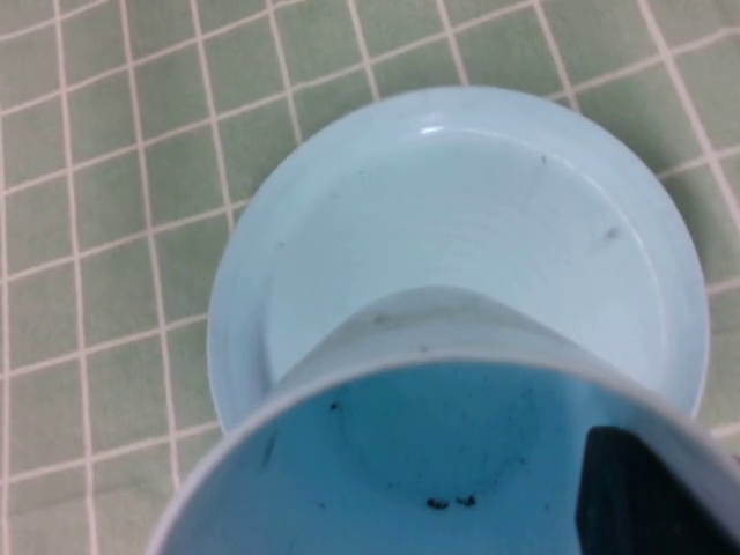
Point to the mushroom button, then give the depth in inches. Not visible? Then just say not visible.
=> not visible
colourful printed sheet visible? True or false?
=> false
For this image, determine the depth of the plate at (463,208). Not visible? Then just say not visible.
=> 11.5 in
